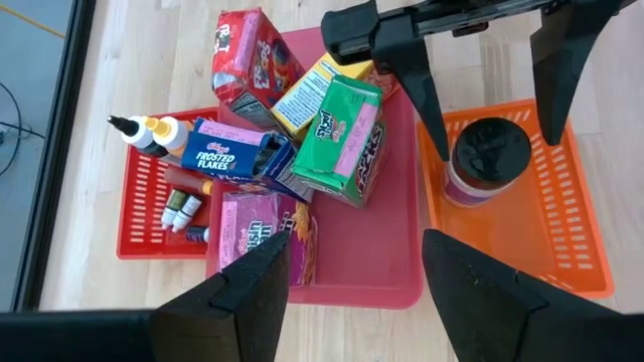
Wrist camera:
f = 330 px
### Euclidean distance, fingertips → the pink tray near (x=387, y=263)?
216 millimetres

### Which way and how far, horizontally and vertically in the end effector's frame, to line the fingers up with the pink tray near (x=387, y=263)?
50 millimetres right, 123 millimetres down

